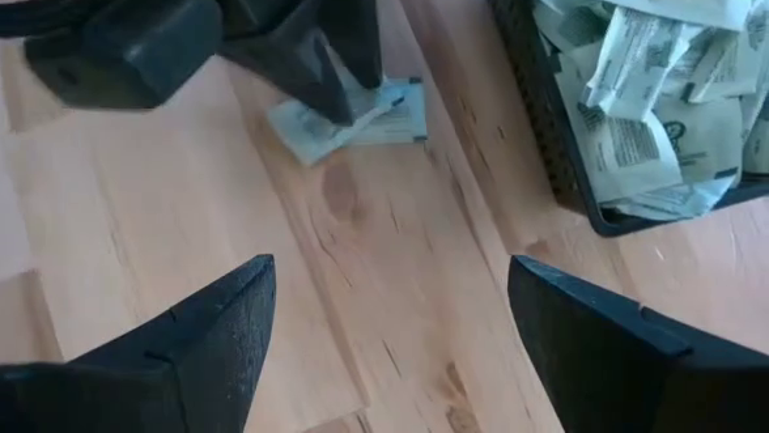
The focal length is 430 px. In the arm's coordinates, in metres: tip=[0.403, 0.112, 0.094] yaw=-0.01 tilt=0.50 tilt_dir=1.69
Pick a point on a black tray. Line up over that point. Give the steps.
Black tray: pixel (616, 228)
Spot straight below the gripper: (391, 265)
Error right in the picture: about 0.087 m
Error up in the picture: about 0.015 m
Picture right, in the arm's axes = (cos(yaw), sin(yaw)) = (cos(-0.01), sin(-0.01)) = (1.000, -0.010)
Picture up, in the arm's axes = (-sin(yaw), cos(yaw)) = (0.010, 1.000)
Move = error right * picture right + error up * picture up = 0.087 * (1.000, -0.010) + 0.015 * (0.010, 1.000) = (0.087, 0.014) m
Target = tip + move = (0.403, 0.112) + (0.087, 0.014) = (0.490, 0.126) m
Distance to move = sqrt(0.087^2 + 0.014^2) = 0.088 m
Lined up before moving (within 0.02 m)? 0.088 >= 0.02, so no
